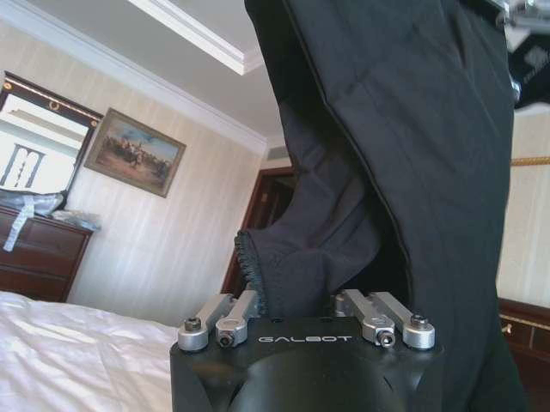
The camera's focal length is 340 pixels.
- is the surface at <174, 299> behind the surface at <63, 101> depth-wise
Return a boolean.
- True
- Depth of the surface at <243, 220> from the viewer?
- Roughly 4.14 m from the viewpoint.
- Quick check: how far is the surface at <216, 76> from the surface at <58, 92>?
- approx 1.40 m
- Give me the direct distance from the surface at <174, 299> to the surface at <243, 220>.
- Estimated: 1.19 m.
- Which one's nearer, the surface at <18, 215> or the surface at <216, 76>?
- The surface at <18, 215> is in front.
